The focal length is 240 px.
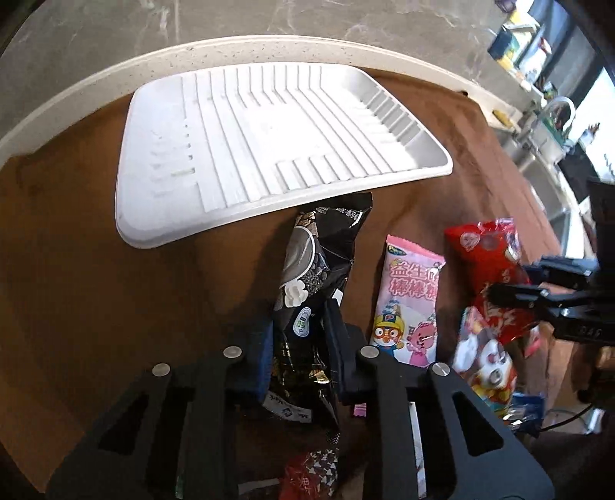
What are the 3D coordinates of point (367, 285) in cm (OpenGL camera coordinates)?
(3.9, -2.4, -13.8)

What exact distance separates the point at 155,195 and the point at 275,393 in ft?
0.444

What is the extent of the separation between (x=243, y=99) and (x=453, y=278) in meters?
0.242

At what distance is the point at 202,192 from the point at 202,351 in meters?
0.095

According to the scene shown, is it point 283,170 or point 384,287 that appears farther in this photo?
point 283,170

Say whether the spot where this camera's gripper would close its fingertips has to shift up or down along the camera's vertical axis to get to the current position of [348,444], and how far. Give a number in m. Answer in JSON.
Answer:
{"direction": "down", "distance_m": 0.075}

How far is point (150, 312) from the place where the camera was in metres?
0.105

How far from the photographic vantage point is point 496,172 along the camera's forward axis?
0.780ft

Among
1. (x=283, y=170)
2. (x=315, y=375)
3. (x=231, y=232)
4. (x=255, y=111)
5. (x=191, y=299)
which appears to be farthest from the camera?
(x=255, y=111)

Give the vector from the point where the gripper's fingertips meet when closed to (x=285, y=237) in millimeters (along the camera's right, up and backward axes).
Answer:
(-10, 40, -10)

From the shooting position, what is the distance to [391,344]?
0.119 m

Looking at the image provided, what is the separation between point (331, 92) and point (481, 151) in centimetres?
23.2

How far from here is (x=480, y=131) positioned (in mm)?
286

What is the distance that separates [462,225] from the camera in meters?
0.168

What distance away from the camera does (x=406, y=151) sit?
0.203m

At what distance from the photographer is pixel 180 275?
4.62 inches

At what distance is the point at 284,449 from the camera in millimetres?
89

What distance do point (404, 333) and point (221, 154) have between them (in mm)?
169

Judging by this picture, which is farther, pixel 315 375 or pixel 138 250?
pixel 138 250

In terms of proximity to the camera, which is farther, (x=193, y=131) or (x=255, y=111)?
(x=255, y=111)

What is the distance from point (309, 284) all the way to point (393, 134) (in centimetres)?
19.1

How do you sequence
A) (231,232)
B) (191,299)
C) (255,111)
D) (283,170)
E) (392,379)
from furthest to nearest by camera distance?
(255,111), (283,170), (231,232), (191,299), (392,379)

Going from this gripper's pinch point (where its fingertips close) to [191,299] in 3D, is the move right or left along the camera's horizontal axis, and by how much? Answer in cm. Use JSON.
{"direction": "left", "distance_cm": 5.8}

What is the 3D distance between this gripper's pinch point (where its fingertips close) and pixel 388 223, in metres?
0.085

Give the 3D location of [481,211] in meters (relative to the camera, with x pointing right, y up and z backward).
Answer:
(0.189, 0.036, -0.196)

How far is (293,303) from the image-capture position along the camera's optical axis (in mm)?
103

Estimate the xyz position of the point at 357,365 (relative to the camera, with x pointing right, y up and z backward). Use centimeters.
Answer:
(1.9, -4.1, -7.2)
